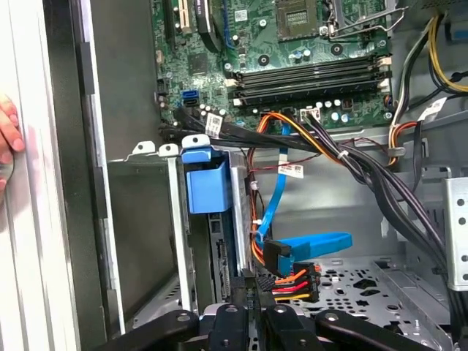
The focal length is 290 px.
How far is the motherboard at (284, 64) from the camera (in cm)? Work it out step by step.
Physical size: about 24.1 cm
Opposite edges: (156, 64), (390, 64)
Apparent size = 390 - 156 = 234 px
Distance from the camera = focal length * physical size / apparent size = 290 * 24.1 / 234 = 29.9 cm
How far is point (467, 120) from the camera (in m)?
0.180
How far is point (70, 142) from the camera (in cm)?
17.3
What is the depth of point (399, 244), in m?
0.308
